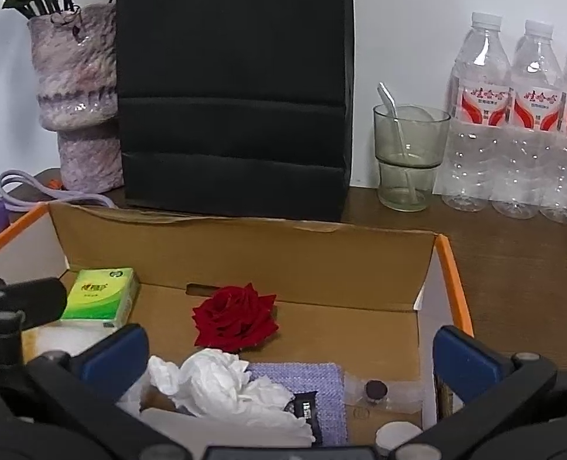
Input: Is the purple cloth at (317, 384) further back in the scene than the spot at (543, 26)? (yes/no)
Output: no
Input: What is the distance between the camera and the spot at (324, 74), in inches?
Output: 15.0 in
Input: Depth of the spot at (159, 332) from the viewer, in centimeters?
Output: 30.8 cm
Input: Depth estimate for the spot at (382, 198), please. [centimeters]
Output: 49.6 cm
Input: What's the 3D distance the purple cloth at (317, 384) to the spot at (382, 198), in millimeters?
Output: 291 mm
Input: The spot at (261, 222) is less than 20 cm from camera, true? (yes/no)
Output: no
